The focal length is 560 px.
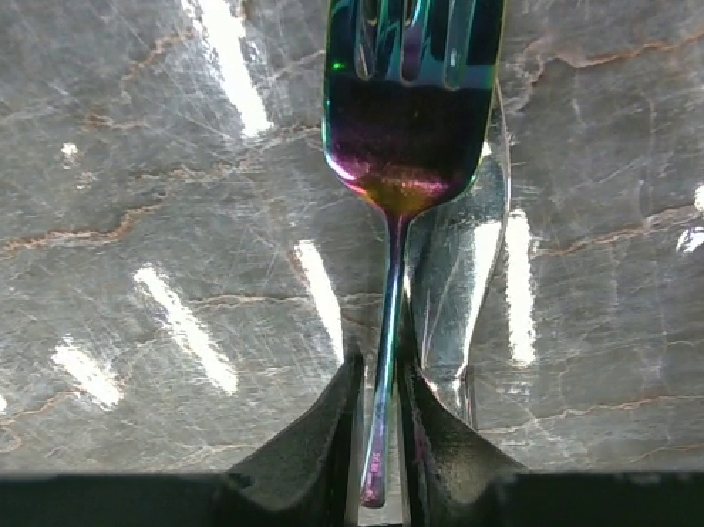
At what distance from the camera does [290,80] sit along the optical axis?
0.308 ft

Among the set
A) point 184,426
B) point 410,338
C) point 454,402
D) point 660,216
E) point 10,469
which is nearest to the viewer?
point 660,216

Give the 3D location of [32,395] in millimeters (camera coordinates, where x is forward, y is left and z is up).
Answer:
(167, 94, -39)

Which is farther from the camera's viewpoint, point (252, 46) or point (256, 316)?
point (256, 316)

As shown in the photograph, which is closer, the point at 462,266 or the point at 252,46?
the point at 252,46

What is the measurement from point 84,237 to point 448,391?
98 mm

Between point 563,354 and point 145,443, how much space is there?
0.136 meters

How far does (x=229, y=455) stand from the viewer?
18.8 cm

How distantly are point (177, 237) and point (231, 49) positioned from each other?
0.044m

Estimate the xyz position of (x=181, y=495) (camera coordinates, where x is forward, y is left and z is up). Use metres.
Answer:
(0.034, 0.010, -0.014)

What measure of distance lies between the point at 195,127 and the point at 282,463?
60 millimetres

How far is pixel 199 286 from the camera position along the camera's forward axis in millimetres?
130

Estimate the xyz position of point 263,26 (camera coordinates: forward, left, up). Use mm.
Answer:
(88, 13, 36)

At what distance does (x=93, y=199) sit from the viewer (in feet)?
0.374

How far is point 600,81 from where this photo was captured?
0.296ft

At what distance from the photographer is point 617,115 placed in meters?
0.094

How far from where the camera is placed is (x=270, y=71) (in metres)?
0.093

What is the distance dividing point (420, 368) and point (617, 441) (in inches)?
3.12

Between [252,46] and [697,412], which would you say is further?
[697,412]

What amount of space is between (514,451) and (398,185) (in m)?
0.121

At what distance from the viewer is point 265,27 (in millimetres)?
88

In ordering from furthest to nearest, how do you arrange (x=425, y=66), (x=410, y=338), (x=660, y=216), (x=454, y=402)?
(x=454, y=402)
(x=410, y=338)
(x=660, y=216)
(x=425, y=66)

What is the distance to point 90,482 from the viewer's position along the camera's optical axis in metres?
0.035
